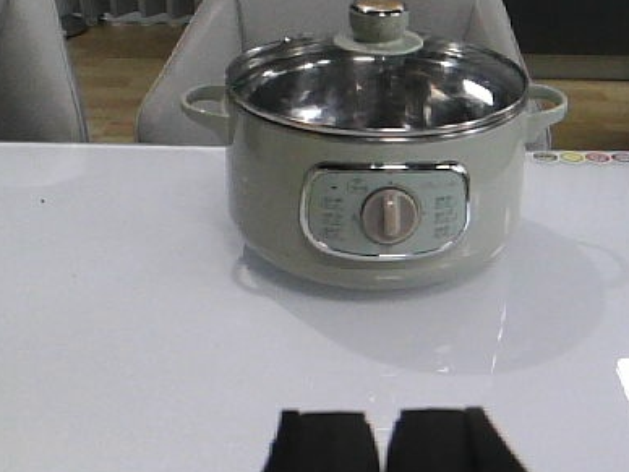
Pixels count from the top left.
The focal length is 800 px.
Prompt: In this picture, how far from the camera is the spot at (459, 20), in cm? Return JSON.
Response: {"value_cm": 94.5}

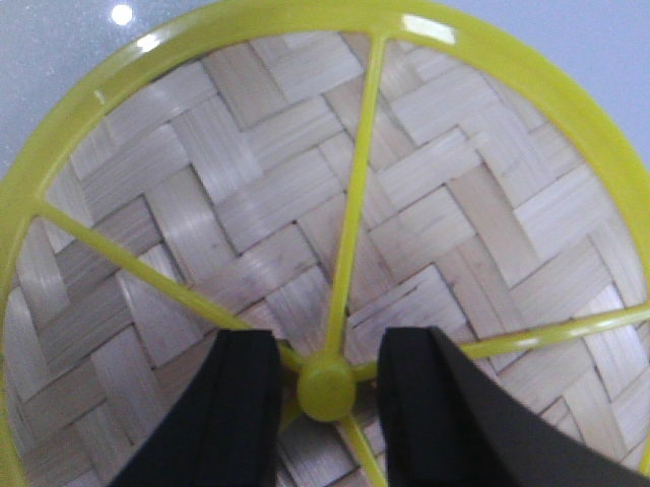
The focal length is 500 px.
Prompt: In this picture, how far from the camera is the spot at (131, 128), in cm? Return JSON.
Response: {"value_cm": 14.4}

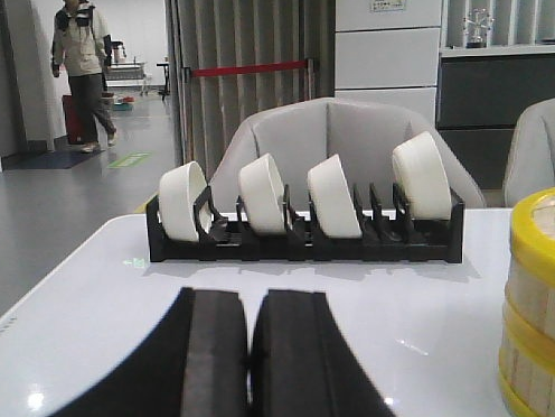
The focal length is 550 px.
Prompt: In this picture, how far from the camera is the spot at (476, 265), in cm? Return JSON.
Response: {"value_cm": 69.6}

